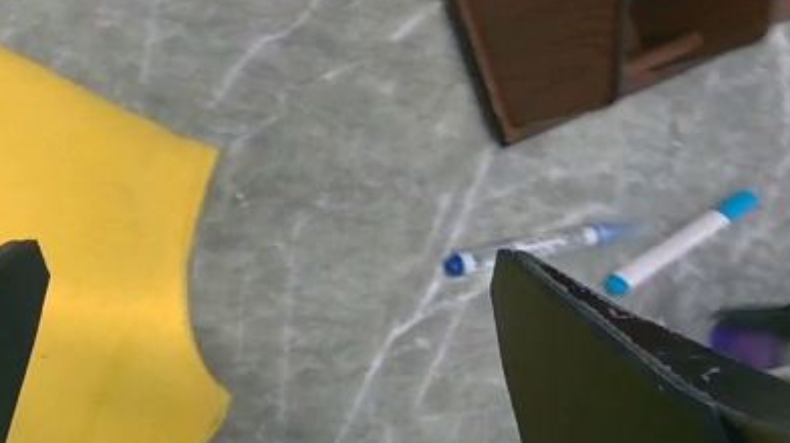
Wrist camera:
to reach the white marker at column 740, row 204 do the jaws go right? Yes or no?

yes

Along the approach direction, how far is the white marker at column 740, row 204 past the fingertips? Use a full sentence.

Ignoring sideways offset, the white marker at column 740, row 204 is ahead of the fingertips along the tool axis by 20.8 cm.

